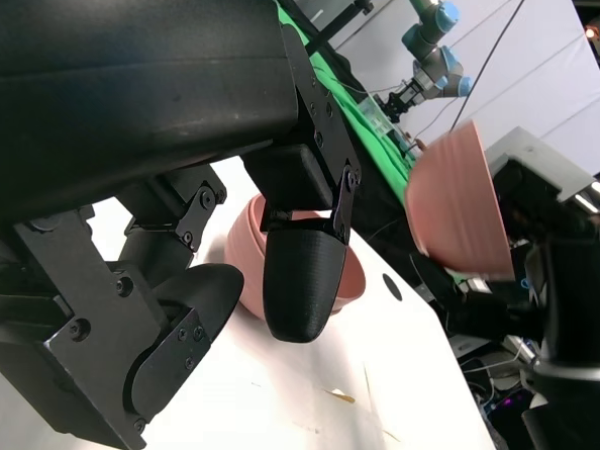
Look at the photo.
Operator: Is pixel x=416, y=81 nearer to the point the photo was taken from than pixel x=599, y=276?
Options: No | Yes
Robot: No
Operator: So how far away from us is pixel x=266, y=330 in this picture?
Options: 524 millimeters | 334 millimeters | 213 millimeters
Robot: 334 millimeters
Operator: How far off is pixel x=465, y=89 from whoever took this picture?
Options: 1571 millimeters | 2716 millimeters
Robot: 1571 millimeters
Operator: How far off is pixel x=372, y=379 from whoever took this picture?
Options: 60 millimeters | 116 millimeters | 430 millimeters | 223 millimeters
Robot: 430 millimeters
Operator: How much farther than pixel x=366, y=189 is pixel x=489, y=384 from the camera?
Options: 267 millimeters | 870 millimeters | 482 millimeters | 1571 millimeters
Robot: 482 millimeters
